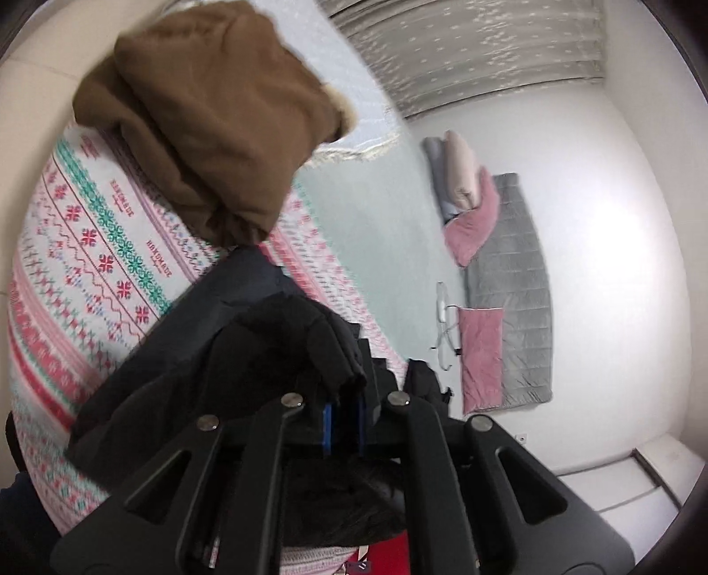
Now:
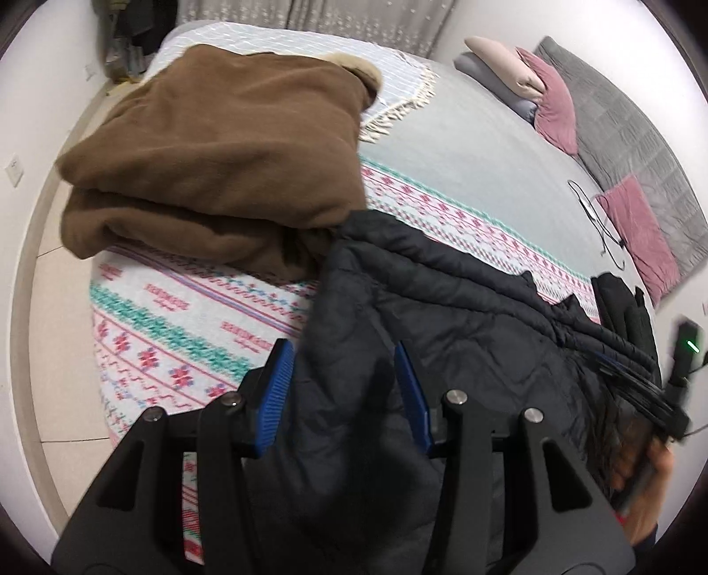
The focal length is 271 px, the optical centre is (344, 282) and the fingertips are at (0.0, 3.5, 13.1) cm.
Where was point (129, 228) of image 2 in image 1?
[132, 136]
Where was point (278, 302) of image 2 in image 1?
[187, 247]
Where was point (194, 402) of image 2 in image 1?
[106, 286]
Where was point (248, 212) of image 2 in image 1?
[212, 182]
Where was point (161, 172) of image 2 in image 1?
[182, 119]
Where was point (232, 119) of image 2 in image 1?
[243, 106]
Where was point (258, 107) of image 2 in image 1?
[263, 105]
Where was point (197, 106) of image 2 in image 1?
[230, 75]
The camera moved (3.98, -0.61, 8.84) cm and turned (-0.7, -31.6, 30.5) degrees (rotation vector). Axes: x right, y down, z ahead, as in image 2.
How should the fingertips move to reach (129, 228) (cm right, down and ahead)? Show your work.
Same point in image 1: (132, 136)
Lens distortion: too large to triangulate
Depth ≈ 14.7 cm
Right of the camera ≈ -15.6 cm
Down from the camera ≈ -3.9 cm
From the fingertips = (right, down, depth) - fingertips = (-15.6, -3.9, 14.7) - (0.0, 3.5, 13.1) = (-15.6, -7.4, 1.6) cm
Is that point where the fingertips would close? no
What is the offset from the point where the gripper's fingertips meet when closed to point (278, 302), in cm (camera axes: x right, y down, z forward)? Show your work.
Same point in image 1: (187, 247)
Lens distortion: too large to triangulate
Depth ≈ 19.7 cm
Right of the camera = (x - centre x) · depth / focal length = (278 - 344) · 19.7 / 271 = -4.8 cm
Down from the camera = (y - centre y) · depth / focal length = (302 - 282) · 19.7 / 271 = 1.5 cm
From the fingertips = (right, down, depth) - fingertips = (-4.8, 1.5, 19.7) - (0.0, 3.5, 13.1) = (-4.8, -2.0, 6.6) cm
Is that point where the fingertips would close? no
